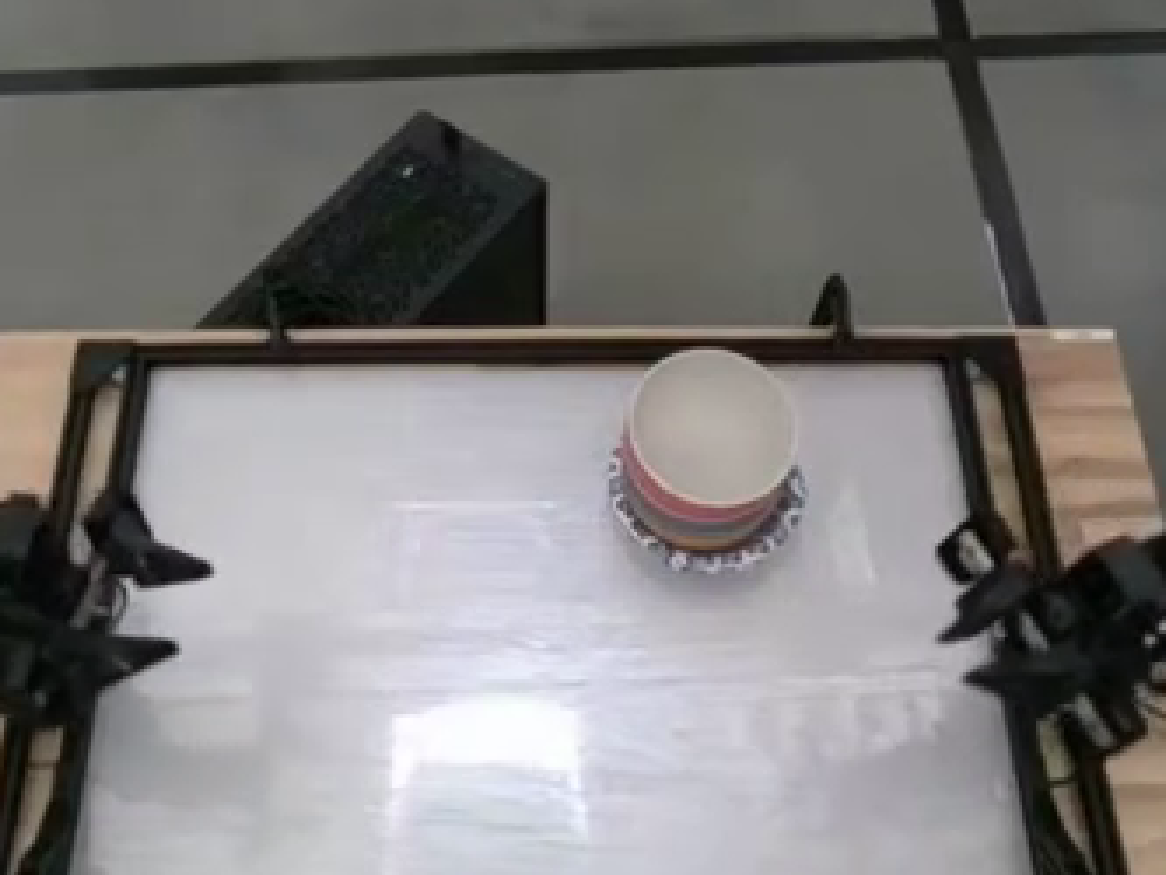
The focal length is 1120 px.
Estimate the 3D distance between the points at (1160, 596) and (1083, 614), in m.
0.052
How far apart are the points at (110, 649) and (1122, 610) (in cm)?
64.8
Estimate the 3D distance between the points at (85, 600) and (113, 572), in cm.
4.6
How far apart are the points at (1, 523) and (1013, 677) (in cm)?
65.9
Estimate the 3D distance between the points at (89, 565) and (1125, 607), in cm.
69.5
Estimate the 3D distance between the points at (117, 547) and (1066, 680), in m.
0.647
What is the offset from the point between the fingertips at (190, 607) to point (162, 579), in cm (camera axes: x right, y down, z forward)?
-3.3, -1.6, 4.2
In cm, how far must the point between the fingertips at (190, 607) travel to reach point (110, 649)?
6.0
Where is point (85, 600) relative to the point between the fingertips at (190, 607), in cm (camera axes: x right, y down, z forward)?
-7.7, -0.4, 1.2
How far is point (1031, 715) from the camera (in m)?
0.741
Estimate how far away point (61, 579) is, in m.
0.780
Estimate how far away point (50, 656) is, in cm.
71.2
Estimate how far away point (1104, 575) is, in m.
0.708
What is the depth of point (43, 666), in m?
0.718
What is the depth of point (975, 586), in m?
0.767
